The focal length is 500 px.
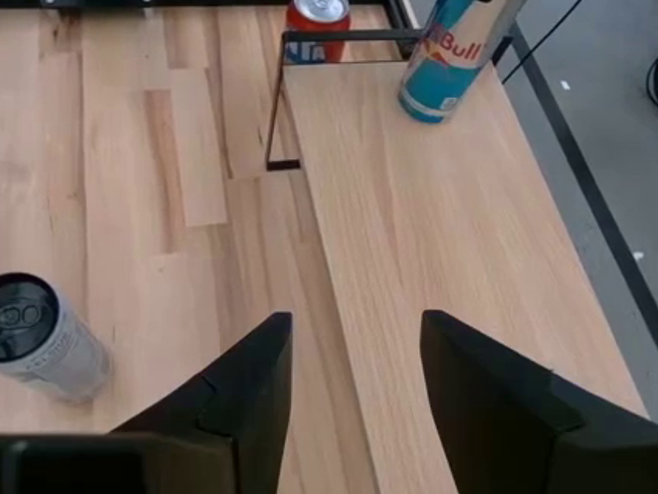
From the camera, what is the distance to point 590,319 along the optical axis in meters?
0.37

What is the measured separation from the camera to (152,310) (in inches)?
18.00

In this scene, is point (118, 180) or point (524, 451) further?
point (118, 180)

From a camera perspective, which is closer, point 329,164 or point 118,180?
point 329,164

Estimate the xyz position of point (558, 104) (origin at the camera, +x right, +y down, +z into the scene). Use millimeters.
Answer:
(854, -532, 1891)

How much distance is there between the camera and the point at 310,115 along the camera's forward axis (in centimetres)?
39.9

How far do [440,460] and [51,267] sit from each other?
372 millimetres

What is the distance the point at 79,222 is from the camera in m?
0.48

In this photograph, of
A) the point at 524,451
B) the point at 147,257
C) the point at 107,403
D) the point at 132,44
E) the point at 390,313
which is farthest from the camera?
the point at 132,44

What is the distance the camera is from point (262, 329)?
9.2 cm

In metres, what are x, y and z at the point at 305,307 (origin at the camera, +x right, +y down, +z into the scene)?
(-0.023, 0.058, 0.488)

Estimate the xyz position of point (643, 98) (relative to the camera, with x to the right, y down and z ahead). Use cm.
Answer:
(123.1, -58.3, 198.6)

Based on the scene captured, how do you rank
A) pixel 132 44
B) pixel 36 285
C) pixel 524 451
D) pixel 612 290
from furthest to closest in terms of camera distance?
pixel 612 290 > pixel 132 44 > pixel 36 285 > pixel 524 451

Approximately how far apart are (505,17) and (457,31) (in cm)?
3.1

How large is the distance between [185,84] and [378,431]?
1.451 ft

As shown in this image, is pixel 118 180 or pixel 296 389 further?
pixel 118 180

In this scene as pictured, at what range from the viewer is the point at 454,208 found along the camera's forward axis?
0.39m

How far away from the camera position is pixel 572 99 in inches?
75.41

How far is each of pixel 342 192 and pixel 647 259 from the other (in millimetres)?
1651

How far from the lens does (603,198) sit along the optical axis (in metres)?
1.74

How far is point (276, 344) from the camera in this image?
86 millimetres

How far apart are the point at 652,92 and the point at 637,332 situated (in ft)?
3.36

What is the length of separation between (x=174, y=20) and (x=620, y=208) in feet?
5.37
